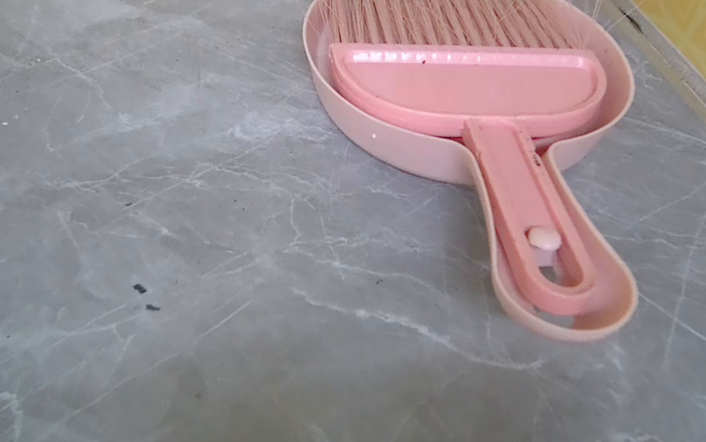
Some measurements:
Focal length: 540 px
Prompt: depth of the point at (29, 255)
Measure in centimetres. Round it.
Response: The point at (29, 255) sits 19 cm from the camera.

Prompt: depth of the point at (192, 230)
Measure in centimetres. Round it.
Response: The point at (192, 230) sits 20 cm from the camera.

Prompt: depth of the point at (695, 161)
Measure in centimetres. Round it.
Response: The point at (695, 161) sits 26 cm from the camera.

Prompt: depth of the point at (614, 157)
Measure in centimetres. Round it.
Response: The point at (614, 157) sits 25 cm from the camera.

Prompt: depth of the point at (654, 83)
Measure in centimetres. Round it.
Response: The point at (654, 83) sits 29 cm from the camera.

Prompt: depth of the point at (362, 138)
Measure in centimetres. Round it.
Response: The point at (362, 138) sits 23 cm from the camera.

